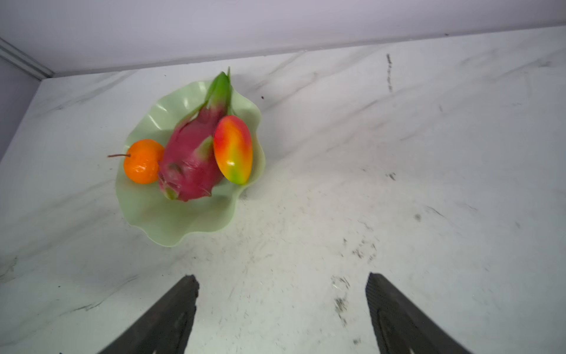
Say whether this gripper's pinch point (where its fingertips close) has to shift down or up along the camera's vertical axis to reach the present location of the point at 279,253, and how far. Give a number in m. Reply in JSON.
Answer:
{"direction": "down", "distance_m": 0.056}

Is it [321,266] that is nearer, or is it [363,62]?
[321,266]

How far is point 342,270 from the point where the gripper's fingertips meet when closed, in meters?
0.188

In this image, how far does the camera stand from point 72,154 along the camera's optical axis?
41.5cm

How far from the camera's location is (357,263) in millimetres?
249

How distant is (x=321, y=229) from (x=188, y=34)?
1.425 ft

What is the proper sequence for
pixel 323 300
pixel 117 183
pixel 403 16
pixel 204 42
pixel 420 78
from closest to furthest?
pixel 323 300 → pixel 117 183 → pixel 420 78 → pixel 403 16 → pixel 204 42

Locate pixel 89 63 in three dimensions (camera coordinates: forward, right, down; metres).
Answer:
(0.506, -0.484, -0.255)

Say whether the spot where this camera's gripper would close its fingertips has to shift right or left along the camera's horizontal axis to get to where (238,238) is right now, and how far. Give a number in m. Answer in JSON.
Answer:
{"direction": "left", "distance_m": 0.058}

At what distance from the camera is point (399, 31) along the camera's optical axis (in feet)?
1.140

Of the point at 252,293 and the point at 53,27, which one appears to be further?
the point at 53,27

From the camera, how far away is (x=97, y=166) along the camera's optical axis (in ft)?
1.280

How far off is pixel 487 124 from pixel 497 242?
143mm

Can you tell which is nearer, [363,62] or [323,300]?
[323,300]

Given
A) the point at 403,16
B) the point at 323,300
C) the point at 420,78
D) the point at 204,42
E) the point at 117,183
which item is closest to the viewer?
the point at 323,300

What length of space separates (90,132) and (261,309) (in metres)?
0.482

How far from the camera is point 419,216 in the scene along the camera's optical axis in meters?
0.251

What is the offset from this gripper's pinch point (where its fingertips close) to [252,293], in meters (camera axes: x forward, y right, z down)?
(0.169, -0.034, 0.102)

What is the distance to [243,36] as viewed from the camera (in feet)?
1.293

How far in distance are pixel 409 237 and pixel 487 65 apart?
26.7 centimetres

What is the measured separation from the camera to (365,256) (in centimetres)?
25.0

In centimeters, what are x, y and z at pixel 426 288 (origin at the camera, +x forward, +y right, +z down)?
(22.7, 16.8, 12.7)

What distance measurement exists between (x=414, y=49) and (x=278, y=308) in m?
0.418

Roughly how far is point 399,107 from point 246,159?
0.242m

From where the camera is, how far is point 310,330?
238 mm

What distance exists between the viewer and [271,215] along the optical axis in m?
0.290

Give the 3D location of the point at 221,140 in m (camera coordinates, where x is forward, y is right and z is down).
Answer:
(0.230, -0.067, -0.033)
